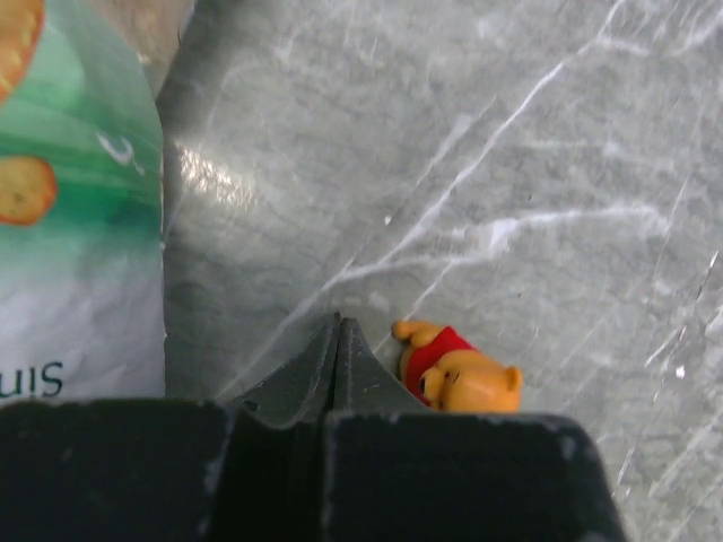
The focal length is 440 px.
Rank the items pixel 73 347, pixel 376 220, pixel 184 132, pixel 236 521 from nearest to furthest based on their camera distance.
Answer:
1. pixel 236 521
2. pixel 73 347
3. pixel 184 132
4. pixel 376 220

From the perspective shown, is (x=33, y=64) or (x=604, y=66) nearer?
(x=33, y=64)

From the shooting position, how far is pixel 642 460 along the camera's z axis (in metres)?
0.204

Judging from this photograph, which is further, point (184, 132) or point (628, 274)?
point (628, 274)

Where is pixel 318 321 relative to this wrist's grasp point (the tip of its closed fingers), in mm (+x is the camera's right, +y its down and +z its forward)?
(-9, -1, 3)

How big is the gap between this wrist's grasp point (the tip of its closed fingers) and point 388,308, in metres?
0.020

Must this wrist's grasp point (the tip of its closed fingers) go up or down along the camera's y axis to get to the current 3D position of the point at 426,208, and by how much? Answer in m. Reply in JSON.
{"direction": "up", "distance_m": 0.042}

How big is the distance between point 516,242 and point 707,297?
0.374 feet

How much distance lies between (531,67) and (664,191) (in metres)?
0.087

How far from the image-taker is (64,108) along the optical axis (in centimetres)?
6.5

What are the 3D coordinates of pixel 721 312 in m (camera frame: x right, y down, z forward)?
(0.178, 0.019, 0.215)

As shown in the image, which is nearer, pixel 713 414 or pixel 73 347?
pixel 73 347

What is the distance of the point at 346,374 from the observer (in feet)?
0.306

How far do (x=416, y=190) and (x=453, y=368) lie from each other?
0.067 m

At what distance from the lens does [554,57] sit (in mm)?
176

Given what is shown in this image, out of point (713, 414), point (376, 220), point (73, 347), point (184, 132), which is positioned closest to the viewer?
point (73, 347)

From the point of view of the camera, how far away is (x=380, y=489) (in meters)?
0.030

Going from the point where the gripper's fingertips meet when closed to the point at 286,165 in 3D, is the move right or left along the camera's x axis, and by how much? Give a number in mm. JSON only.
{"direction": "left", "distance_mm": 18}

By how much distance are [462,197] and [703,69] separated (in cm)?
14.0

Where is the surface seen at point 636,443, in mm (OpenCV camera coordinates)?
(128, 78, 202)

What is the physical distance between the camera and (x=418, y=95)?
0.159 metres

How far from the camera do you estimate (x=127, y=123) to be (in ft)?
0.258

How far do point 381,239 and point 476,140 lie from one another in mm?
54

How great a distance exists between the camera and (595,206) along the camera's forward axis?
7.36 inches

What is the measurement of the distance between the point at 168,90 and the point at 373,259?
3.32 inches

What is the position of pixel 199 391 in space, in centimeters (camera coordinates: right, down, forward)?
(-5.2, 3.8, 14.2)

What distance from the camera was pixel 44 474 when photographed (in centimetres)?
3.1
